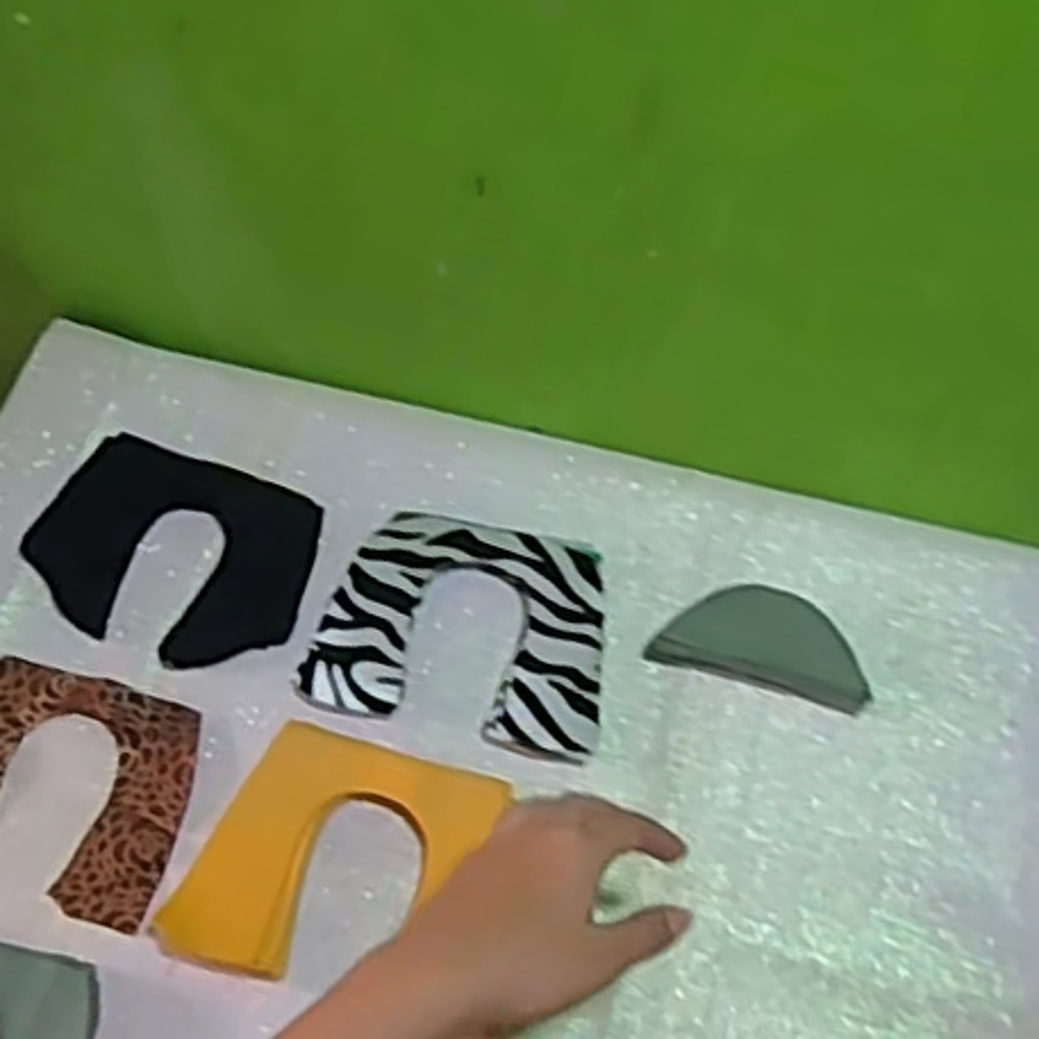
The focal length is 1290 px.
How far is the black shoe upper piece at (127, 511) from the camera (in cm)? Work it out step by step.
Edges: (28, 526), (295, 625)
Real size ≈ 15.7 cm
Size in the image = sqrt((295 - 28)^2 + (625 - 526)^2) = 285 px
Depth = focal length * real size / size in the image = 1290 * 15.7 / 285 = 71.1 cm
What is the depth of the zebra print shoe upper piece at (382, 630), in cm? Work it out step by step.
Edges: (305, 649), (602, 720)
Real size ≈ 16.3 cm
Size in the image = sqrt((602 - 305)^2 + (720 - 649)^2) = 305 px
Depth = focal length * real size / size in the image = 1290 * 16.3 / 305 = 68.9 cm
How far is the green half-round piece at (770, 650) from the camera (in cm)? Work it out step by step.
Edges: (652, 637), (871, 698)
Real size ≈ 12.3 cm
Size in the image = sqrt((871 - 652)^2 + (698 - 637)^2) = 227 px
Depth = focal length * real size / size in the image = 1290 * 12.3 / 227 = 69.9 cm
